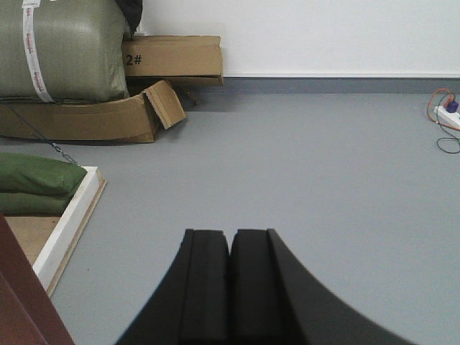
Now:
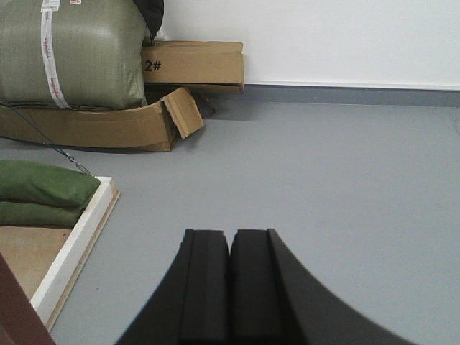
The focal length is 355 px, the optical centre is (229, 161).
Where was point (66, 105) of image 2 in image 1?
[50, 99]
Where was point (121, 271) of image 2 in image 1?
[110, 252]
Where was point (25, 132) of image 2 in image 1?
[10, 127]
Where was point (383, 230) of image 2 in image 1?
[354, 206]
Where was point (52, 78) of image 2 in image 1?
[36, 73]
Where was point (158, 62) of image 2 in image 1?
[139, 56]
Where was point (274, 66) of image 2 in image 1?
[252, 58]
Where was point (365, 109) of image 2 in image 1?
[338, 98]
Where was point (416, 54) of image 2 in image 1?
[384, 44]
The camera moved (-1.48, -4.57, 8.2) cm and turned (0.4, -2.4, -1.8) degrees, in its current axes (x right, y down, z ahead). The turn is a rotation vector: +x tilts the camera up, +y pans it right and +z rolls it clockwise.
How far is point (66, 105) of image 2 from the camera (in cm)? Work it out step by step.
Match in image 1: (50, 99)
Lens distortion: small
Without the rotation = (50, 99) rotated by (-0.4, 2.4, 1.8) degrees = (70, 98)
Disparity in y = 98 - 105 = -7 px, too small to triangulate
Depth ~ 154.1 cm
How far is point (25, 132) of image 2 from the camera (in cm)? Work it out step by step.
Match in image 1: (10, 127)
Lens distortion: small
Without the rotation = (10, 127) rotated by (-0.4, 2.4, 1.8) degrees = (31, 124)
Disparity in y = 124 - 132 = -8 px, too small to triangulate
Depth ~ 172.7 cm
